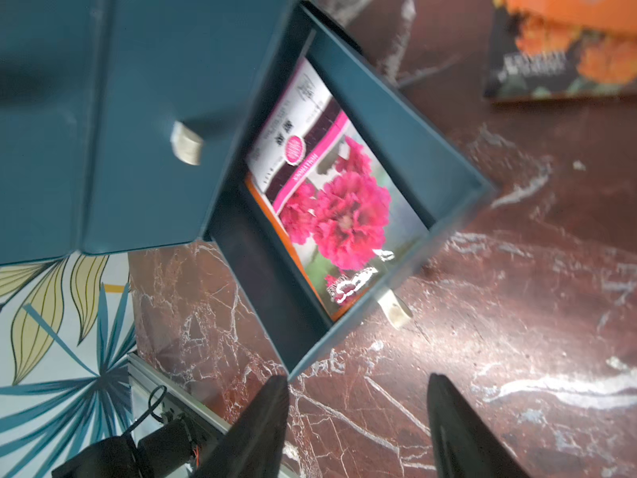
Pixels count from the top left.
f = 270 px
- Relative to the gripper, is the pulled-out drawer at x=397, y=133 on the left?
- nope
- Relative to the gripper, is the pink-flower seed bag at x=340, y=207 on the left?
- yep
- Compute the distance along the gripper's forward axis from the finger tips to the pulled-out drawer at x=397, y=133. Roughly is fine.
- approximately 148 mm
- How far does the arm still need to advance before the fingertips are even with the pink-flower seed bag at x=340, y=207? Roughly is fine.
- approximately 148 mm
- How much higher or lower than the tool line is the pink-flower seed bag at x=340, y=207, as seen by the wrist camera? Roughly is fine.
- up by 7 mm
- Teleop question: on the wrist feed, do I drive up or down to aim at the pulled-out drawer at x=397, y=133?
- up
